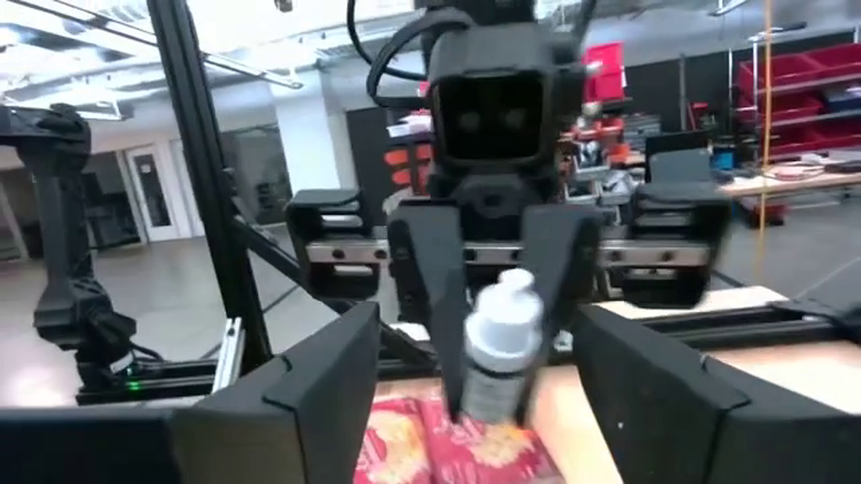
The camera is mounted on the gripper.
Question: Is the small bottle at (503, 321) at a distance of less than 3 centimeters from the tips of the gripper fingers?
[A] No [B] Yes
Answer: B

